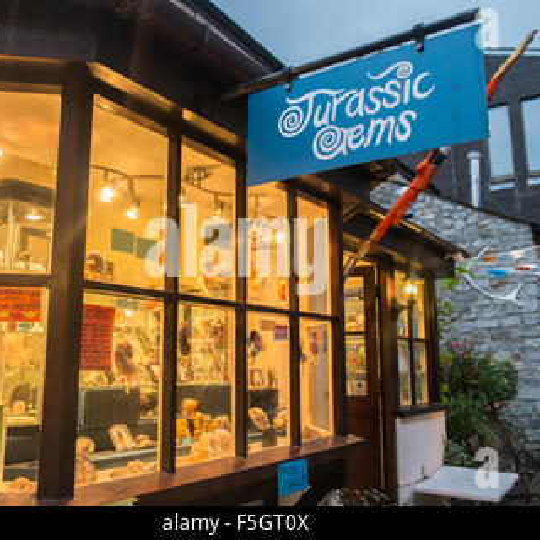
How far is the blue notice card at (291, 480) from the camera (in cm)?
310.2
